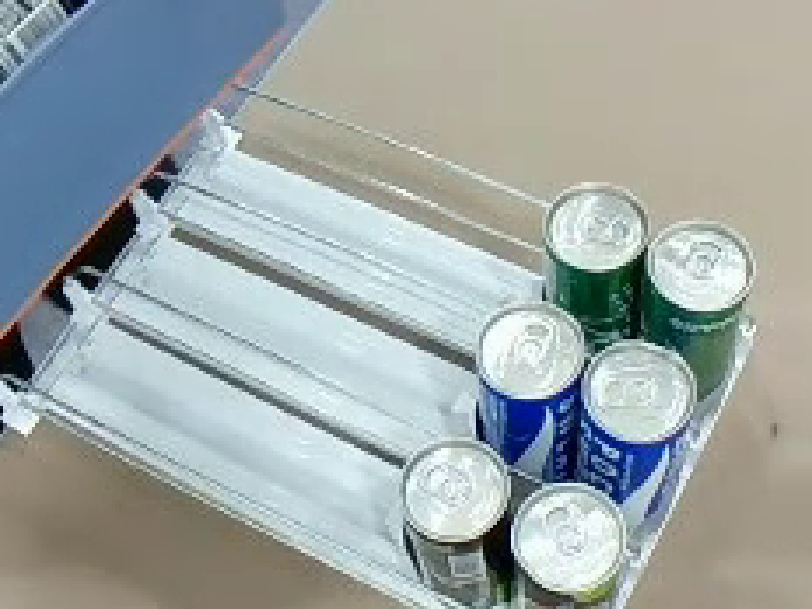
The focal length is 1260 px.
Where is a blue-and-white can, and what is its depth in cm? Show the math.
Position in the image: (638, 397)
Endpoints: (582, 421), (683, 447)
Size in the image = sqrt((683 - 582)**2 + (447 - 421)**2) = 104 px
Real size ~ 4.9 cm
Depth = focal length * real size / size in the image = 1260 * 4.9 / 104 = 59.4 cm
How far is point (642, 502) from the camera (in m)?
0.62
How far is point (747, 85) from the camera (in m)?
0.80
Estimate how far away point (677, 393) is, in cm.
56.3
